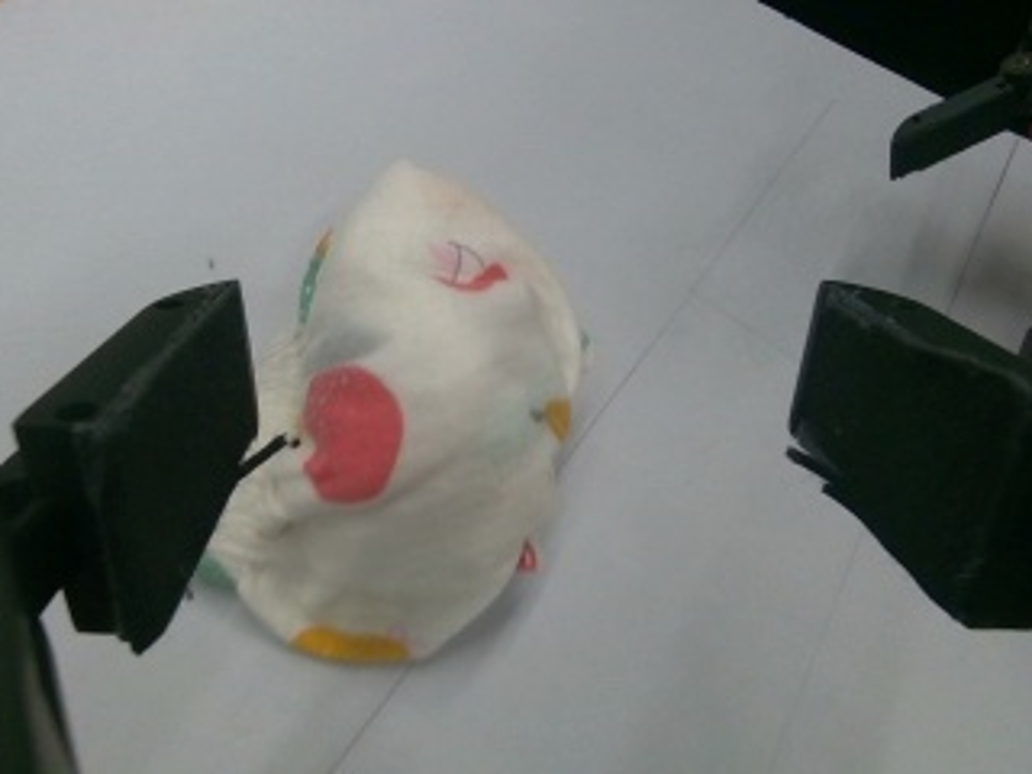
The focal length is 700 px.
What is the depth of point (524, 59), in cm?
34.0
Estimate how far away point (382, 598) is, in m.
0.169
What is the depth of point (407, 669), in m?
0.182
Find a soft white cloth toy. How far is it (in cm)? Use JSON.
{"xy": [417, 382], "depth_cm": 15.5}
